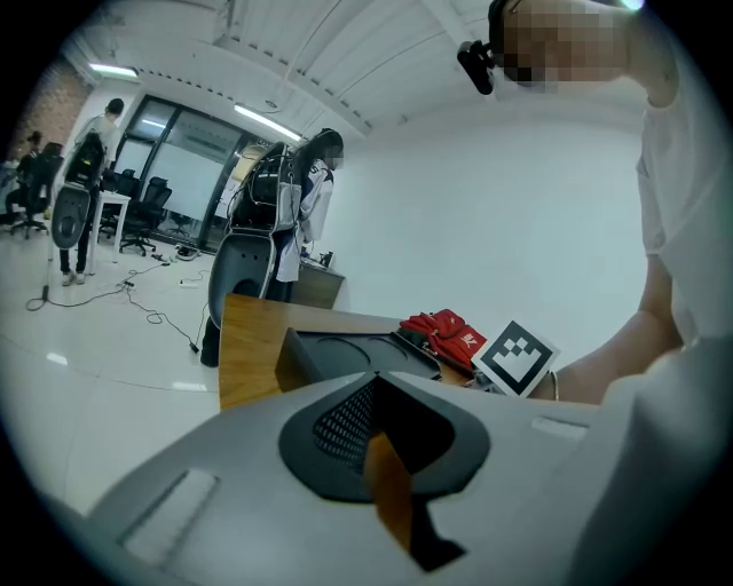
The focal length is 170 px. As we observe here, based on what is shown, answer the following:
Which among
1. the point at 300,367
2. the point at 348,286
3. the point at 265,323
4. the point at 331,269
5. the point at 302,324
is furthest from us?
the point at 331,269

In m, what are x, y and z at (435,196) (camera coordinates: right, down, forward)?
(0.494, -0.712, 1.147)

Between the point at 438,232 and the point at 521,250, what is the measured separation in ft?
1.747

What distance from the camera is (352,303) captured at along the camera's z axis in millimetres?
1523

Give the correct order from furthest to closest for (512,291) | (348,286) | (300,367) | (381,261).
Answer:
(348,286) → (381,261) → (512,291) → (300,367)

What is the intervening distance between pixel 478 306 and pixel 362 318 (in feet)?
2.146

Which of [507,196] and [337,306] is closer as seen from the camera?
[507,196]

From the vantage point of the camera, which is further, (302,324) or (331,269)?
(331,269)

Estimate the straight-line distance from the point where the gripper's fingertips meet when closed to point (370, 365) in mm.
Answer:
133

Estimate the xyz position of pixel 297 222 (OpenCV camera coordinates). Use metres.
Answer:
(-0.357, -0.341, 0.785)

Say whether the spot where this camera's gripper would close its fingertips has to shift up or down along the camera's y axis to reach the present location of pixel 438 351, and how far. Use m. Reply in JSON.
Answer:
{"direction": "down", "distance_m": 0.155}

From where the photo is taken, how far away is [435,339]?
60.0 cm

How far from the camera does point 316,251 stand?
2164mm

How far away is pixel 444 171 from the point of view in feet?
3.686

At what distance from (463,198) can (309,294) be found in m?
1.421

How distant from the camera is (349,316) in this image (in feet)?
2.068

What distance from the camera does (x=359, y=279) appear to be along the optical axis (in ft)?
5.002

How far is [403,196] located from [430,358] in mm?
1422

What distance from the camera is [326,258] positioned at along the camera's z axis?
1.852 meters

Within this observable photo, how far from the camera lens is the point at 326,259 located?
6.081 ft

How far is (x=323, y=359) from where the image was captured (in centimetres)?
19.8

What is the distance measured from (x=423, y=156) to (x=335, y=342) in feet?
5.739

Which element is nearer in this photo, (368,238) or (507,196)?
(507,196)

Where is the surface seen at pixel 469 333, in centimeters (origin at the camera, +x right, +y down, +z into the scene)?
(40.2, 17.1, 63.2)

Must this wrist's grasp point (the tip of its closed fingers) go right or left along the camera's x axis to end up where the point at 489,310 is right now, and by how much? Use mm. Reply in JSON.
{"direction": "right", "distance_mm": 633}

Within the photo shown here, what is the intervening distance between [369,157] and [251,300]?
225.5 cm

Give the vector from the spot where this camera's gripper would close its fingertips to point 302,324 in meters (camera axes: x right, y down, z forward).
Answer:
(-0.176, 0.030, 0.306)
